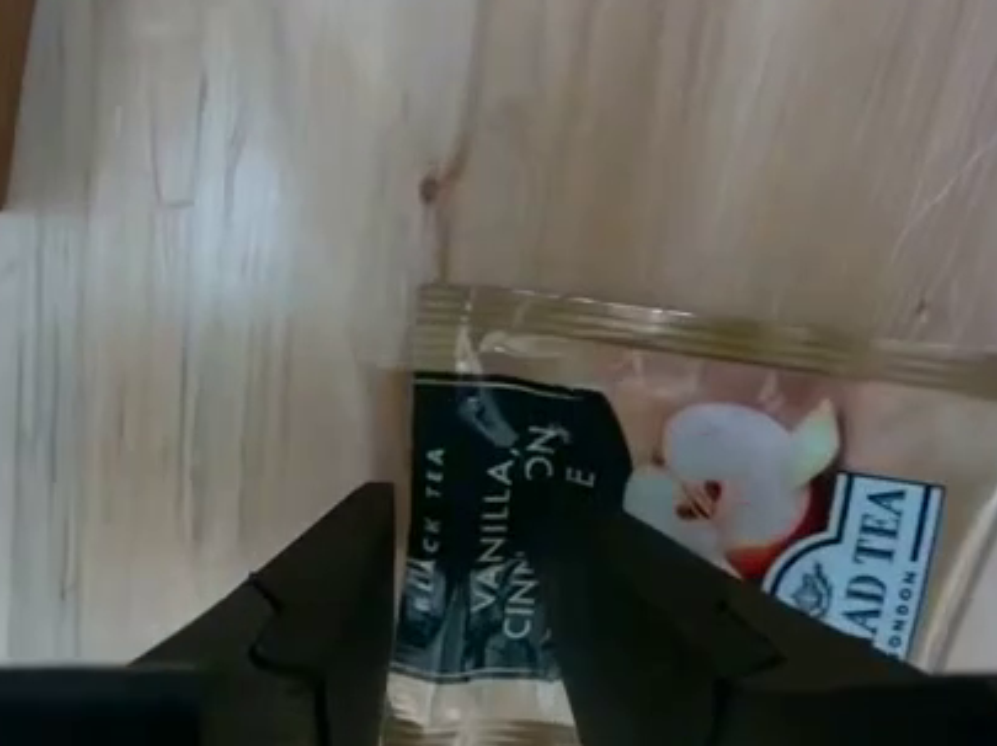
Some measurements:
**Sweeping your eyes across from the right edge, would the pale tea sachet @ 720,471 be seen after or before the midpoint?**
before

**Which way should the wrist shift in the image, right or left, to go from hovering above the pale tea sachet @ 720,471 to hovering above the dark label @ 468,555?**
left

